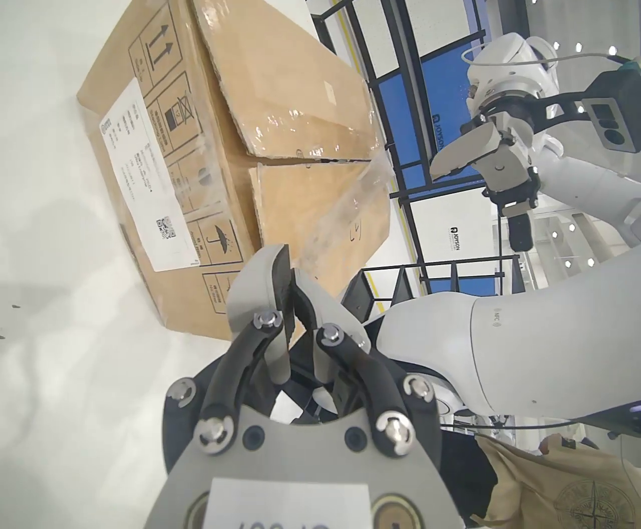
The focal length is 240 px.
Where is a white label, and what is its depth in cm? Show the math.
Location: (138, 166)
Opposite edges: (116, 99), (174, 269)
Size in pixels = √((174 - 116)² + (269 - 99)²) = 180 px
True size ≈ 12.8 cm
Distance from the camera = focal length · true size / size in pixels = 240 · 12.8 / 180 = 17.1 cm
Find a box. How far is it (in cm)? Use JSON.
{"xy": [199, 99], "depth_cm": 12.4}
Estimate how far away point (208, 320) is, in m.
0.194
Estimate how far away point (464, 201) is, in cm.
290.1
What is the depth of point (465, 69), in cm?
212.0
